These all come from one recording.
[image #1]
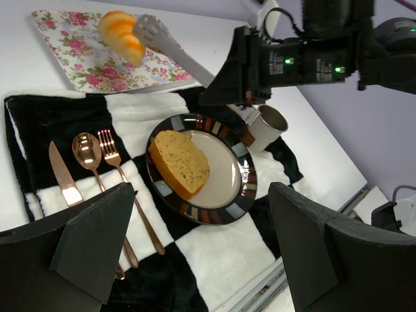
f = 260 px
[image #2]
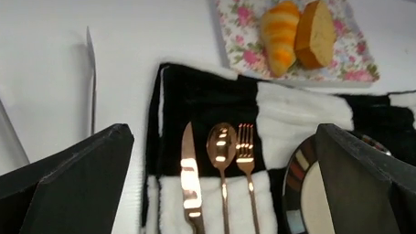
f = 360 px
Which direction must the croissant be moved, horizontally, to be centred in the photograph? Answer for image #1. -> Right.
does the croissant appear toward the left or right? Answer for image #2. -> Right.
